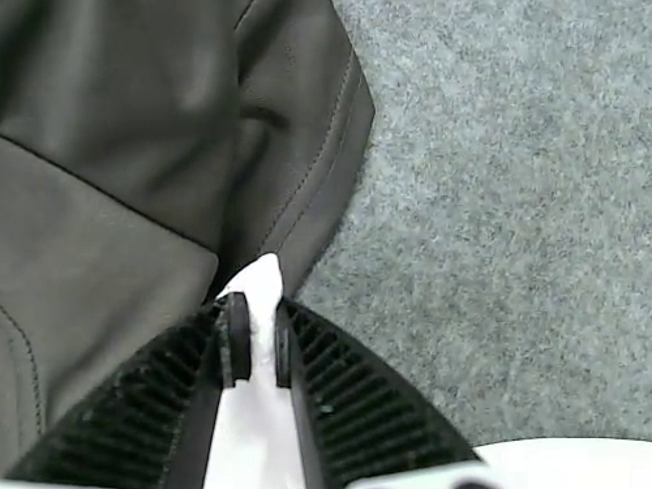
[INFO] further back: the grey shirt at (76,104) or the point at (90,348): the point at (90,348)
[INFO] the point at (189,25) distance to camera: 13.6 cm
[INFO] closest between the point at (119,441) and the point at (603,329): the point at (119,441)
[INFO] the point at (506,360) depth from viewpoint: 21.9 cm
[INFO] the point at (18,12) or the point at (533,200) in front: the point at (18,12)
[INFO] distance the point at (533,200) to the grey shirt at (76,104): 16.7 cm
